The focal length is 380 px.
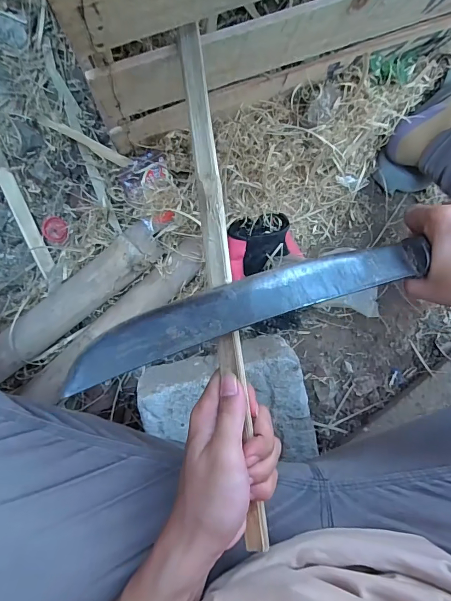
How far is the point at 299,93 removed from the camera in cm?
49.0

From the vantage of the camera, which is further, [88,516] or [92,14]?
[88,516]

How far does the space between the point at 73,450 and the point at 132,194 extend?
31.5 cm

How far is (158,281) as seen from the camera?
0.50 m

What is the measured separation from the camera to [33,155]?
0.51 m

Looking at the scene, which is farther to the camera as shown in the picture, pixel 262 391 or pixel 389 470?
pixel 262 391

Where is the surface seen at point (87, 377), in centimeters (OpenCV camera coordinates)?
(-9.2, 5.1, 25.3)

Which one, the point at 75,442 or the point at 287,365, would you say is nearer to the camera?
the point at 75,442

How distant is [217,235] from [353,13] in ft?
0.83

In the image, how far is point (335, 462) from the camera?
1.187 ft

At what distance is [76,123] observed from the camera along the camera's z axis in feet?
1.67

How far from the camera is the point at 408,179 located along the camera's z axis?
549mm

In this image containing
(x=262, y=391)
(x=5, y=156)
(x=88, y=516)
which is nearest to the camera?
(x=88, y=516)

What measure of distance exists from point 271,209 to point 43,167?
31.3 cm

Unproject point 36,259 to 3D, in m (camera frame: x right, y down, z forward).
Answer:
(-0.261, -0.057, 0.524)

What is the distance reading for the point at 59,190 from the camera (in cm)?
52.6

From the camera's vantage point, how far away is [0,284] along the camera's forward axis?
0.54m

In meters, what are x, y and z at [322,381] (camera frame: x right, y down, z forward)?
(0.145, 0.120, 0.563)

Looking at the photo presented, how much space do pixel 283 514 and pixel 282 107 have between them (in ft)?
1.56

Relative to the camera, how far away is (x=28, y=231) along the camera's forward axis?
521 millimetres

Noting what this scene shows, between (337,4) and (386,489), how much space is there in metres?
0.42

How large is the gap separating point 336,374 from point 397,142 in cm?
33.6

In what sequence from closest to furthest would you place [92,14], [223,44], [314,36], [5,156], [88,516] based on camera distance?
[92,14]
[88,516]
[223,44]
[314,36]
[5,156]
